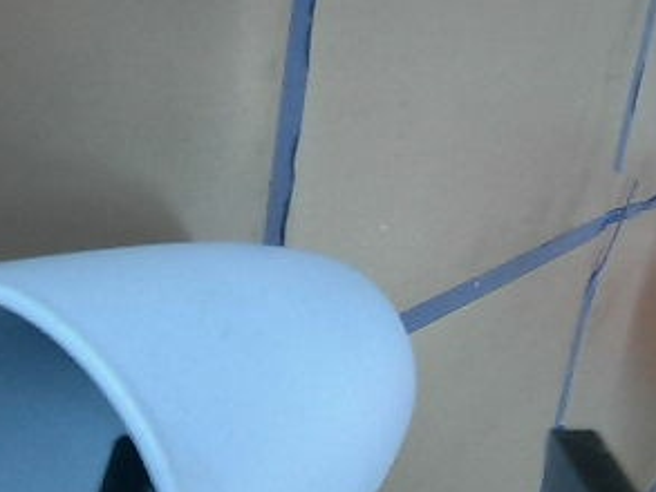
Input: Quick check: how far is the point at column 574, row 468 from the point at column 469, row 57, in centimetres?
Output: Approximately 20.2 centimetres
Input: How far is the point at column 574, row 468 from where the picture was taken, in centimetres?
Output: Approximately 13.7 centimetres
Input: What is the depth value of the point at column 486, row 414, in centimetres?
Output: Approximately 42.7 centimetres
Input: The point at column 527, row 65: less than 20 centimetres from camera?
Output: No
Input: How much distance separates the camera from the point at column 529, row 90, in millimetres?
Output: Approximately 361 millimetres
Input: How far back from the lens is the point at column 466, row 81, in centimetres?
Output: Approximately 32.3 centimetres
